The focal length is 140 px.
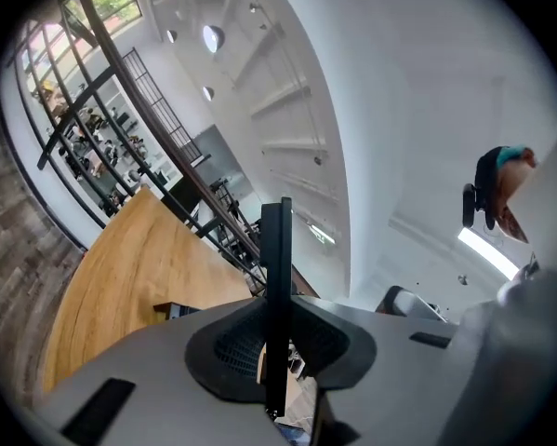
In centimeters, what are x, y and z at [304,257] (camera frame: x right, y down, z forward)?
(110.3, 145.9, 577.6)

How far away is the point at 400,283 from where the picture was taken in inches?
123.01

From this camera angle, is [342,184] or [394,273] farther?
[394,273]

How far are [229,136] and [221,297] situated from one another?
6440mm

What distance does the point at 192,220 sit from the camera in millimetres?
918

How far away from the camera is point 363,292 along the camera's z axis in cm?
396.6

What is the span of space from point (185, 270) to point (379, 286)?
5.384 meters

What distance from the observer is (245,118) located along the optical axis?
201.41 inches

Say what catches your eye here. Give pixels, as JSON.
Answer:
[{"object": "telephone handset", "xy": [275, 260]}]

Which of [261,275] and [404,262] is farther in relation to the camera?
[404,262]

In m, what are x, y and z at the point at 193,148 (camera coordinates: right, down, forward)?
(-3.531, -3.143, 5.008)

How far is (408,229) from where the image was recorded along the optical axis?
2.128m

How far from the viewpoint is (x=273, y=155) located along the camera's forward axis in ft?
17.626

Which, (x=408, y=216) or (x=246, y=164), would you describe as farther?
(x=246, y=164)

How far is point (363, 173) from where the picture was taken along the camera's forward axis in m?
1.462

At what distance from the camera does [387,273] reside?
346.4 cm

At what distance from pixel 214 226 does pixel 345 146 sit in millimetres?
1332

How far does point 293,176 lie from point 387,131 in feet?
12.977
